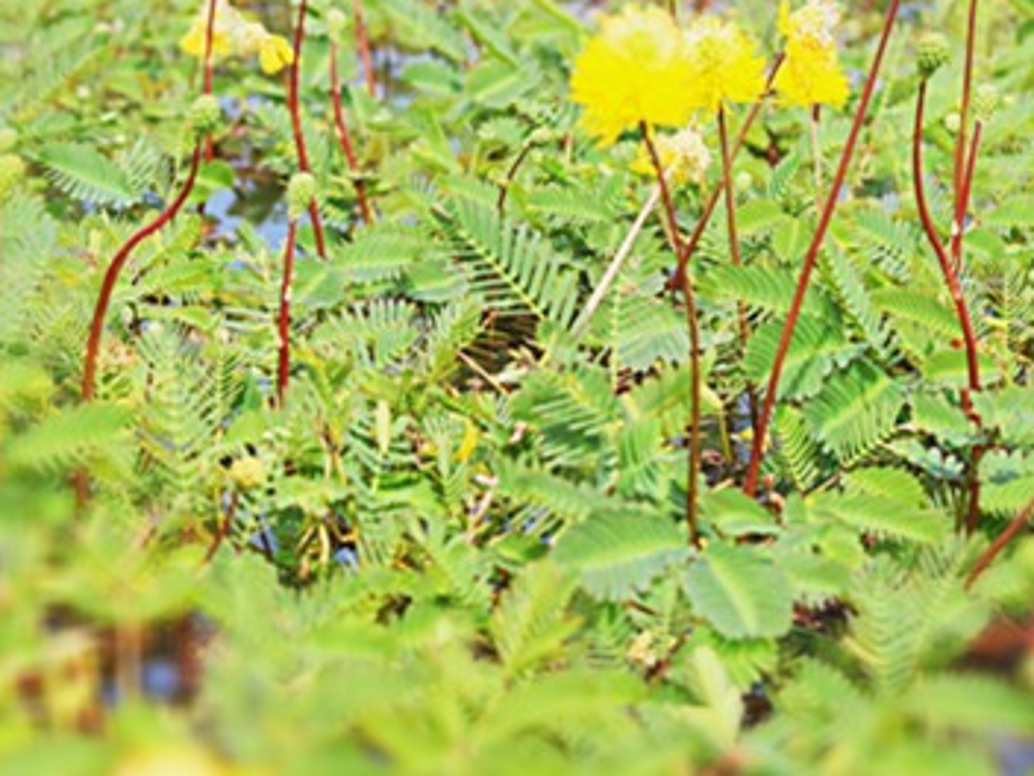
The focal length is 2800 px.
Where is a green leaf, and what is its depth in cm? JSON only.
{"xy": [621, 551], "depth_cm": 60.3}
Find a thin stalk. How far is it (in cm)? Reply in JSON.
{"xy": [821, 236], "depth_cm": 63.1}
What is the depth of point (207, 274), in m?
0.71
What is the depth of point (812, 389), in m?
0.67
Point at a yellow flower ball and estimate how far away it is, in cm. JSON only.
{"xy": [635, 74], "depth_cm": 63.0}
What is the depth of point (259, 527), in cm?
65.6
